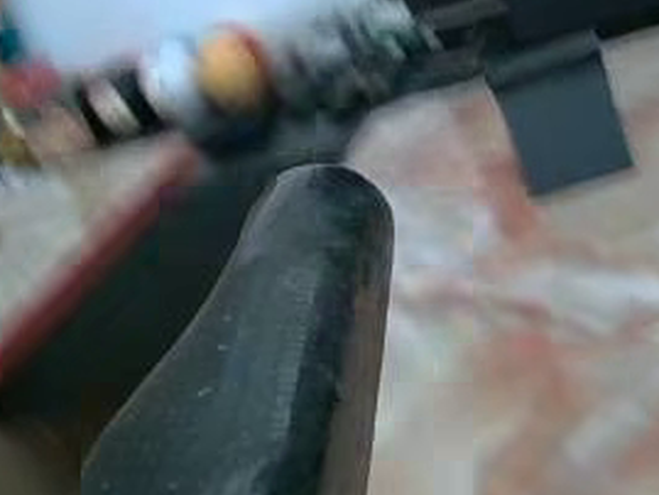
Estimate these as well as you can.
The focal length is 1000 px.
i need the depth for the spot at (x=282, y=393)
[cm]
6.6 cm.
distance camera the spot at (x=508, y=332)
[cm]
It's about 46.0 cm away.
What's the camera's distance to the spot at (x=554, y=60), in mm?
Looks like 553 mm.
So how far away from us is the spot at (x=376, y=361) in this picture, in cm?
8.7 cm from the camera.
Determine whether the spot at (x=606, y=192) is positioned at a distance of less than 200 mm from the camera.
No.
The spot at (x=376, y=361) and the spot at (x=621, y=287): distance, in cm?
About 38.7 cm apart.
